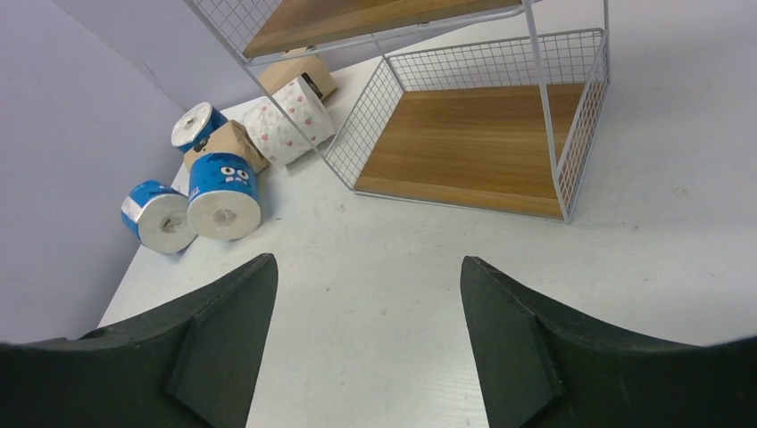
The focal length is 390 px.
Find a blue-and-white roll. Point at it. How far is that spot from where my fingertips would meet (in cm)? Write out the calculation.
Where the fingertips would meet: pixel (367, 261), depth: about 14.9 cm
Blue-and-white roll: pixel (203, 119), depth: about 74.3 cm
Forward = object depth - fingertip depth = 74.3 - 14.9 = 59.4 cm
Right of the fingertips: about -32.8 cm
Down from the fingertips: about -19.9 cm
Straight-line distance = sqrt(forward^2 + right^2 + down^2) = sqrt(59.4^2 + (-32.8)^2 + (-19.9)^2) = 70.7 cm
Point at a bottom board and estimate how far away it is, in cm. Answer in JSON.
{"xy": [461, 152], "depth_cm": 50.5}
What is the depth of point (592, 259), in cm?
37.0
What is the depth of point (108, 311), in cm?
74.8
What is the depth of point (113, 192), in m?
0.831
